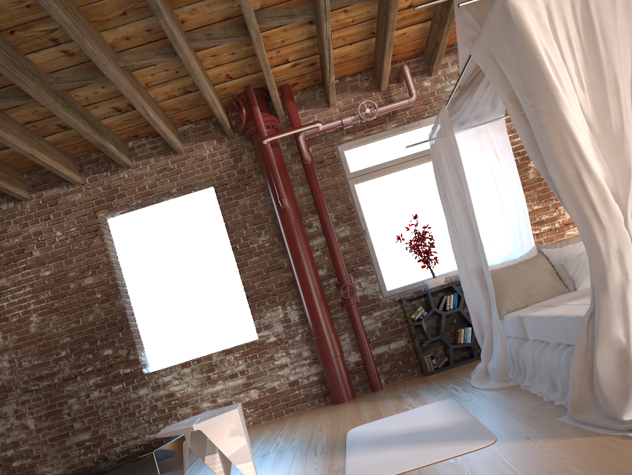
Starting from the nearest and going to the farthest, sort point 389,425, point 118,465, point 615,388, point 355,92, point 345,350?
1. point 615,388
2. point 118,465
3. point 389,425
4. point 345,350
5. point 355,92

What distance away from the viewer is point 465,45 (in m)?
3.95

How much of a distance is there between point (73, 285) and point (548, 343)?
4.94 m

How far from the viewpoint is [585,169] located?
8.22 feet

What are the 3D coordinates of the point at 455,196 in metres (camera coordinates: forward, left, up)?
(4.38, -1.10, 0.32)

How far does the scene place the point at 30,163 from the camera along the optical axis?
615cm

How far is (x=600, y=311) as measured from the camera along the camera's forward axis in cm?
248

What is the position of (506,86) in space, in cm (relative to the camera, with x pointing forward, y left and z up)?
(301, -102, 81)

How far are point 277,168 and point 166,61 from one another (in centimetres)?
153

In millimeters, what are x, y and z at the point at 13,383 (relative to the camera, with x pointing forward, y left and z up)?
(6044, 3260, -1580)

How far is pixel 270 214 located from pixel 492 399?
329cm

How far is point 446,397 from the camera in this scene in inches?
165

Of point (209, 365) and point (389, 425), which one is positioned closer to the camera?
point (389, 425)

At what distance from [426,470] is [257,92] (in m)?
4.41

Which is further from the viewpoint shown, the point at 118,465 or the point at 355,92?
the point at 355,92

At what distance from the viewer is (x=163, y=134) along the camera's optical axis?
227 inches

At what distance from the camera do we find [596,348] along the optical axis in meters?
2.46

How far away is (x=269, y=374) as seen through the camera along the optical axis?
592cm

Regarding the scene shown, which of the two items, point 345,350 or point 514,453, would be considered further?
point 345,350

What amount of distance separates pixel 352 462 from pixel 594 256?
178 centimetres

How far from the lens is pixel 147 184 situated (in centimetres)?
627

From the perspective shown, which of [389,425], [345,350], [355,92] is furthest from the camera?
[355,92]

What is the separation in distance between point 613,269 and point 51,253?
5.66 metres
